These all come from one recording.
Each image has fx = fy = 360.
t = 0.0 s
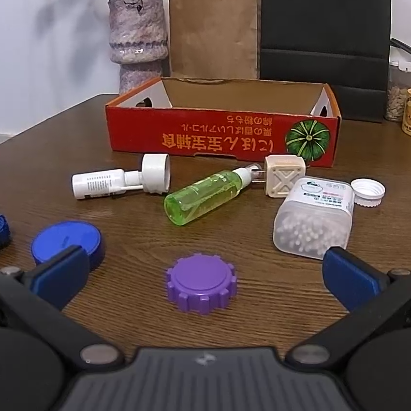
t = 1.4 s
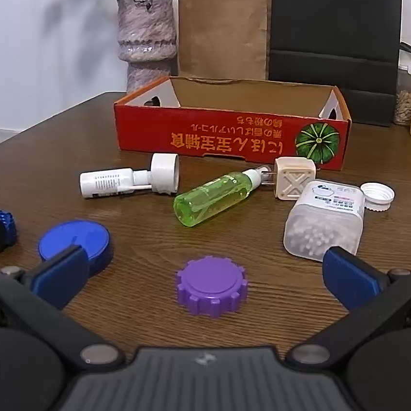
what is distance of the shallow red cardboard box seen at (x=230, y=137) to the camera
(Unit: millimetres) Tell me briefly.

It's roughly 482 millimeters from the lens.

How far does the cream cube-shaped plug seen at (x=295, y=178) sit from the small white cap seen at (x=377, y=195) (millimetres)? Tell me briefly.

Looks like 99 millimeters.

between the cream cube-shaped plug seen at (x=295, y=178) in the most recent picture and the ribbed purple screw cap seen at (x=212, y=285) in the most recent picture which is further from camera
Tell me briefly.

The cream cube-shaped plug is farther.

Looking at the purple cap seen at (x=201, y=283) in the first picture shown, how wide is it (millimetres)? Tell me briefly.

Around 52 millimeters, I'd say.

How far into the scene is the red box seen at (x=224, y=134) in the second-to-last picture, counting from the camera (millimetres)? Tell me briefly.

484 millimeters.

